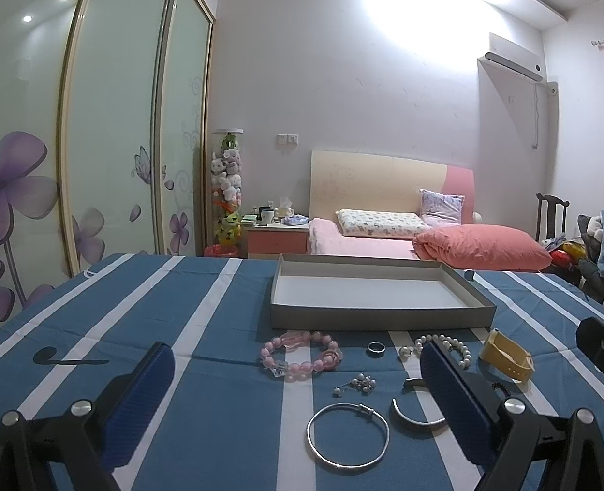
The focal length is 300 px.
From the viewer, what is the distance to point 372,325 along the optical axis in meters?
0.364

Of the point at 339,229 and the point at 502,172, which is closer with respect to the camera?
the point at 339,229

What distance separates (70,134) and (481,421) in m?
1.217

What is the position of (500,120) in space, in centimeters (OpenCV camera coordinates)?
(195.6, -127.0, 226.7)

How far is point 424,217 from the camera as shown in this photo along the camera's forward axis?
2254 millimetres

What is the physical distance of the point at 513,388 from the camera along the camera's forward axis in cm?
24.1

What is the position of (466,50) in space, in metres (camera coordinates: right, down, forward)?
(1.590, -1.923, 2.089)

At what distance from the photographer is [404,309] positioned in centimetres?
35.8

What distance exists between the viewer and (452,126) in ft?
7.547

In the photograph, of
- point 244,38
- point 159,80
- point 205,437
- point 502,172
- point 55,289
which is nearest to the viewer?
point 205,437

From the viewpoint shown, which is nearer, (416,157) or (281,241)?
(281,241)

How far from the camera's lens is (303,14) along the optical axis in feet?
6.662

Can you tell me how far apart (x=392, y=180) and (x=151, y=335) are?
7.651ft

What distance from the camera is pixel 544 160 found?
7.735 feet

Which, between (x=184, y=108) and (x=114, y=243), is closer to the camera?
(x=114, y=243)

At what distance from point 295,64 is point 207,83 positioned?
751 mm

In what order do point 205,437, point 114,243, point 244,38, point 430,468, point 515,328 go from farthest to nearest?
1. point 244,38
2. point 114,243
3. point 515,328
4. point 205,437
5. point 430,468

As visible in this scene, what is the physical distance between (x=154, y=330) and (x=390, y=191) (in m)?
2.305

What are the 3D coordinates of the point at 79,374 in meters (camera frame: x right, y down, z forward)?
(-0.242, 0.136, 0.232)

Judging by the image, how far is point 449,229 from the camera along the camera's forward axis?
58.74 inches

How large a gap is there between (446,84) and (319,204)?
5.433 ft

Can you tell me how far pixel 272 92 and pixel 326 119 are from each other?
50.3cm

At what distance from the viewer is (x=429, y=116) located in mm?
2282
